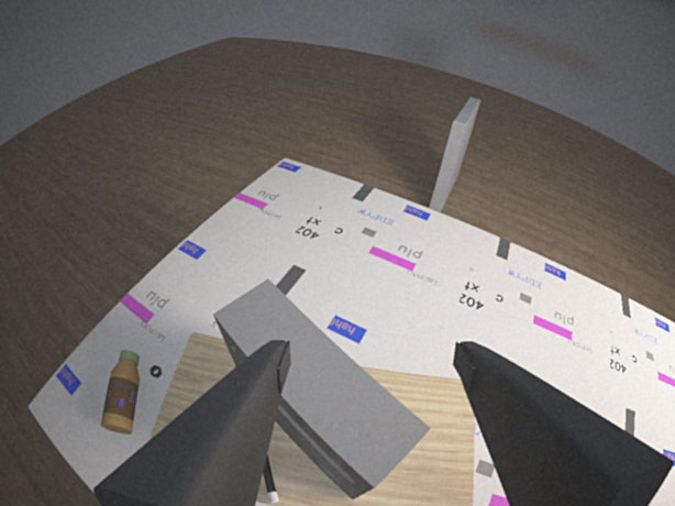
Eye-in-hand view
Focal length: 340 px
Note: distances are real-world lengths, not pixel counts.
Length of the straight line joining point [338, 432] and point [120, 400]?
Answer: About 30.8cm.
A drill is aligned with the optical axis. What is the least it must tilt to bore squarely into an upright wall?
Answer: About 46°.
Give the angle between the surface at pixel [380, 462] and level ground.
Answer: About 0°.
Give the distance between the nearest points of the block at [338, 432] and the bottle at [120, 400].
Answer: About 15.2cm.
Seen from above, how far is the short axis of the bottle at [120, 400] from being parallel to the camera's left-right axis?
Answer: About 8°.
